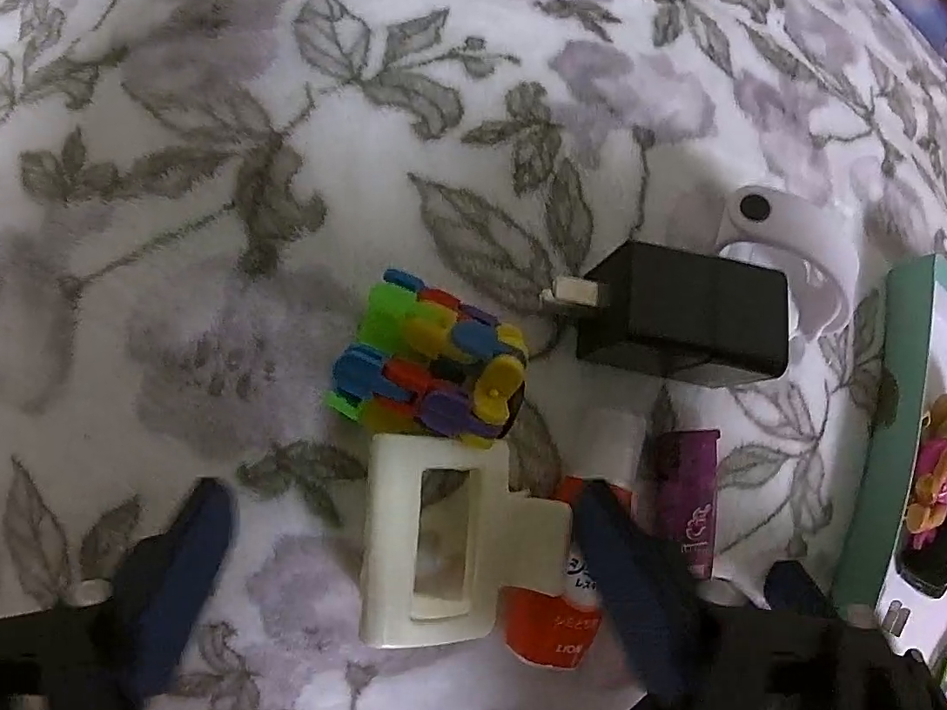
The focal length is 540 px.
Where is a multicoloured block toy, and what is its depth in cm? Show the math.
Position in the image: (437, 365)
Edges: (357, 336), (515, 413)
Size in the image = sqrt((515 - 357)**2 + (413 - 336)**2) = 176 px
Physical size ~ 4.0 cm
Distance = focal length * physical size / size in the image = 540 * 4.0 / 176 = 12.3 cm
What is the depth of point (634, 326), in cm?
11.6
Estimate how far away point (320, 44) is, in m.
0.162
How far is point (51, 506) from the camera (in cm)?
13.4
